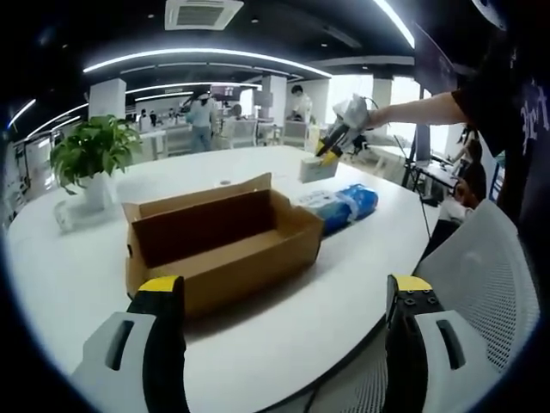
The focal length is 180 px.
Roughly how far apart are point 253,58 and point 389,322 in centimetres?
598.2

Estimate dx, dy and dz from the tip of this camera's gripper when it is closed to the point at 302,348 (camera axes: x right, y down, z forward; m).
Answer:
(0.027, 0.137, 0.047)

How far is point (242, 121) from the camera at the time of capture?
2.86 metres

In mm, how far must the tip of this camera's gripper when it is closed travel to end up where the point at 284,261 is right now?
137

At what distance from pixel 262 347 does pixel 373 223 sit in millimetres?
407

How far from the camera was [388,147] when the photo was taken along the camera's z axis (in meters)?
2.35

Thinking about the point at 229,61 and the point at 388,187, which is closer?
the point at 388,187

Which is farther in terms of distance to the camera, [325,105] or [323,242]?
[325,105]

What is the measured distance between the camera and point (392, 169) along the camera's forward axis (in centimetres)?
234.5

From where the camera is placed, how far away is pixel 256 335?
185 mm

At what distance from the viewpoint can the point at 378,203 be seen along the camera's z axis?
56.4cm

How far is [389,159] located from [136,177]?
8.194 feet

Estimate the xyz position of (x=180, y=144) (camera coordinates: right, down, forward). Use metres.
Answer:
(-1.794, -0.977, 2.745)

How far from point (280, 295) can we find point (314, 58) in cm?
553.7

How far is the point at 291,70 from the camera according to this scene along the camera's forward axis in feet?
17.24

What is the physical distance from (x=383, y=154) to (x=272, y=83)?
5.39 m

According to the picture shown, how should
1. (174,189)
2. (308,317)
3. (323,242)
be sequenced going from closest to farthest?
(308,317), (323,242), (174,189)

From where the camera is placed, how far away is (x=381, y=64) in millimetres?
3425

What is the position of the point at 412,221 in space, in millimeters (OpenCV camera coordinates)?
(405, 68, 465)

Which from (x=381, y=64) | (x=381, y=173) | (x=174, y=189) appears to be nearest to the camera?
(x=174, y=189)

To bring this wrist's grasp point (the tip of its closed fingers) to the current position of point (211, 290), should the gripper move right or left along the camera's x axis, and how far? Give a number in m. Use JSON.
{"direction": "left", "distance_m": 0.083}

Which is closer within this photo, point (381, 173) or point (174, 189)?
point (174, 189)

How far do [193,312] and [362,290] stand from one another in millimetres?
261

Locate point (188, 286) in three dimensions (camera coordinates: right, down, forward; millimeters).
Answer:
(-104, 96, 165)

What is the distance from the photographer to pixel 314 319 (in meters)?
0.21

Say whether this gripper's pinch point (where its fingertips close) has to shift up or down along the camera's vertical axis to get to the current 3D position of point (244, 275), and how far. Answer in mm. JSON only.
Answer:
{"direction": "down", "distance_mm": 46}

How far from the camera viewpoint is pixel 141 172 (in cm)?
70.3
